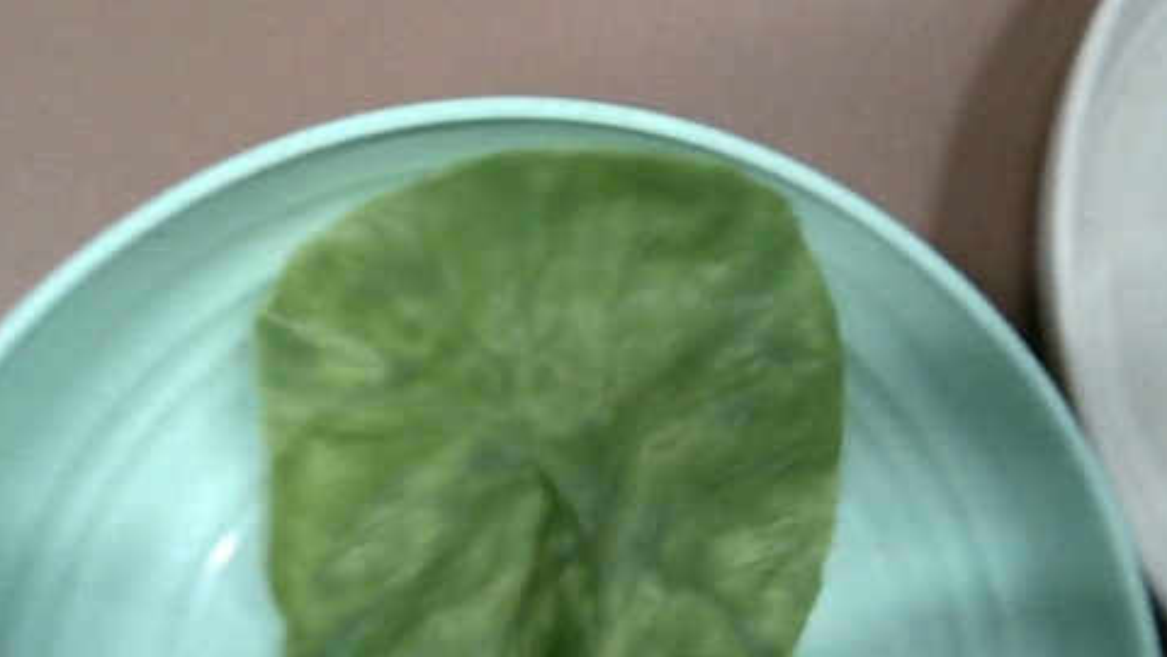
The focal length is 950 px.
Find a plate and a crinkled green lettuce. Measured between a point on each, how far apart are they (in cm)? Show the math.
Plate: at (49, 597), depth ≈ 14.4 cm
Crinkled green lettuce: at (553, 368), depth ≈ 15.3 cm
Offset in the image plane ≈ 8.5 cm
Depth offset = 15.3 − 14.4 = 0.9 cm
Total distance = √(offset in the image plane² + depth offset²) = √(8.5² + 0.9²) = 8.5 cm
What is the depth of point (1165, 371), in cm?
18.3
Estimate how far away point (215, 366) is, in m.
0.151
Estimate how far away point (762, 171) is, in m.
0.154
